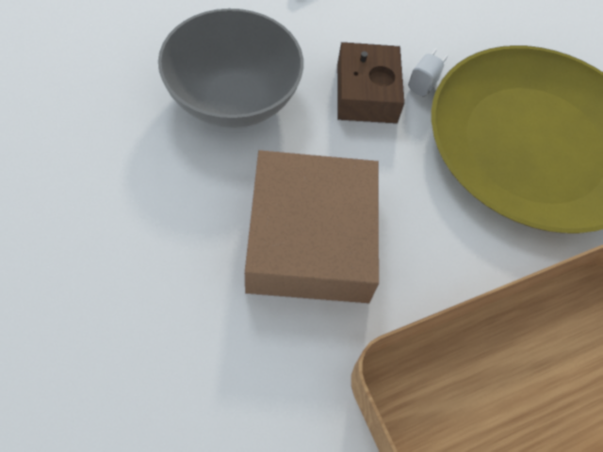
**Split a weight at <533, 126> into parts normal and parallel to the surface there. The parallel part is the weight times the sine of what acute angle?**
Approximately 0 deg

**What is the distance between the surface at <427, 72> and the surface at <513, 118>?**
Approximately 10 cm

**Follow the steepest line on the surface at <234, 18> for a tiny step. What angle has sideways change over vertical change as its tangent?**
Approximately 13 deg

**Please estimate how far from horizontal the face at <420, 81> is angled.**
Approximately 90 deg

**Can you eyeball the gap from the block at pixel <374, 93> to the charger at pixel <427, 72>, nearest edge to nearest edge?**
Approximately 1 cm

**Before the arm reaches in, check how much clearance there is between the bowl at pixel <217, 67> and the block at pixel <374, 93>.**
Approximately 4 cm

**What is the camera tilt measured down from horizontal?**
Approximately 62 deg

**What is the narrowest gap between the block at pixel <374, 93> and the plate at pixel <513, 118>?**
Approximately 3 cm

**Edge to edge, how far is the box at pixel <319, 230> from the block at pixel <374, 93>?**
Approximately 7 cm

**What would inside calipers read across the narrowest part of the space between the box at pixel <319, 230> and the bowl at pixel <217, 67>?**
Approximately 3 cm

